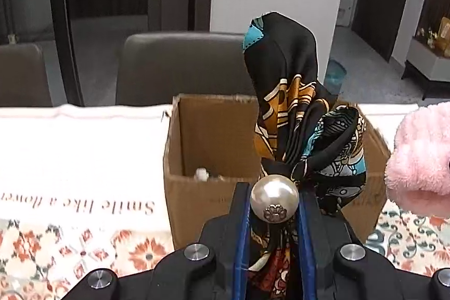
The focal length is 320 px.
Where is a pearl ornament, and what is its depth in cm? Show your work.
Position in the image: (275, 198)
Opposite edges: (250, 199), (299, 199)
Size in the image = 299 - 250 = 49 px
True size ~ 1.6 cm
Depth = focal length * true size / size in the image = 320 * 1.6 / 49 = 10.4 cm
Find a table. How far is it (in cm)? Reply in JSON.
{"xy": [113, 152], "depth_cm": 49.0}
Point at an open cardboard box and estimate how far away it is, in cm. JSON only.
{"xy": [215, 142], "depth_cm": 41.8}
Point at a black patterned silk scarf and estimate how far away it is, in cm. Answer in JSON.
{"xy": [304, 121], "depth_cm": 12.2}
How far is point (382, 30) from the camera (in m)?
3.030
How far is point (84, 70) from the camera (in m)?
2.084
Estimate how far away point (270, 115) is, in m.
0.124
